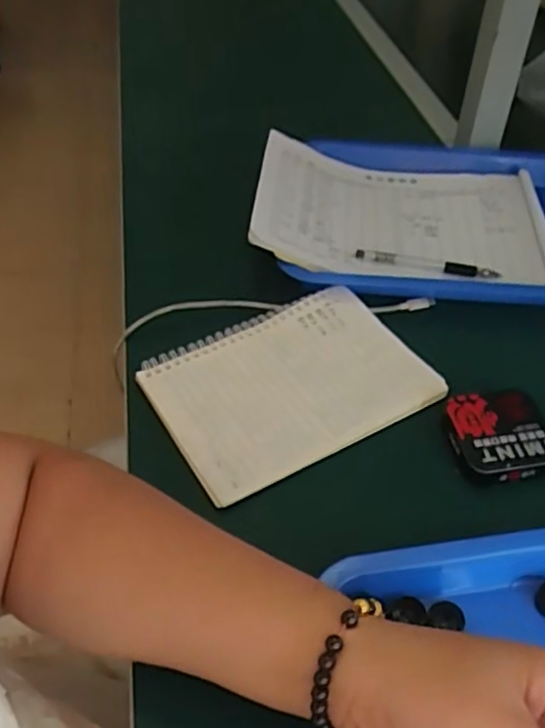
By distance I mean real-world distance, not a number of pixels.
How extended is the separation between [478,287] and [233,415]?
0.249 m

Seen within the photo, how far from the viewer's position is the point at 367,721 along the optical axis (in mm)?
265

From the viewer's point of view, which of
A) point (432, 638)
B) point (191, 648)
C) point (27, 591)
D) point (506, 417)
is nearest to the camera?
point (432, 638)

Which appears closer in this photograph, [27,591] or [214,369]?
[27,591]

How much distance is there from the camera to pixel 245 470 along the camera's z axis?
1.460ft

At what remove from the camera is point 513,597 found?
0.381 m

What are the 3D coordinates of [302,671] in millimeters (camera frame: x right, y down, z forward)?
(14, 139, 283)

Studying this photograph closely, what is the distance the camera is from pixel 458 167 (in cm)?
69.9

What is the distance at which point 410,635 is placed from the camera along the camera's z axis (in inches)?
10.96

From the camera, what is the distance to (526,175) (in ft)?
2.206

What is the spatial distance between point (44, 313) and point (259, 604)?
1697 mm

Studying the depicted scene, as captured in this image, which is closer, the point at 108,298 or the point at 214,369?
the point at 214,369

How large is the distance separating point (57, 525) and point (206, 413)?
15.3cm

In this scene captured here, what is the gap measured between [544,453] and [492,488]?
43mm

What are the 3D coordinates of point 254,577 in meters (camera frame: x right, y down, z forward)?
(-0.009, 0.107, 0.317)

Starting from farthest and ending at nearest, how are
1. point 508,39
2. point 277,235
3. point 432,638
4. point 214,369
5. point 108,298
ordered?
point 108,298 > point 508,39 > point 277,235 > point 214,369 > point 432,638

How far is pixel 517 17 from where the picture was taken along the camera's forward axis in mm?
651

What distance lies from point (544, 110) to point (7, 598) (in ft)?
2.689

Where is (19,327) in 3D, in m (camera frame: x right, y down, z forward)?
(-0.736, -0.104, 1.887)

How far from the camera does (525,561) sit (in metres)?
0.383

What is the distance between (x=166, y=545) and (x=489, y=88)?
0.616 m

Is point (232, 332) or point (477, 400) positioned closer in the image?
point (477, 400)

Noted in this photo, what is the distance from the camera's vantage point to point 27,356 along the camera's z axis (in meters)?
1.913
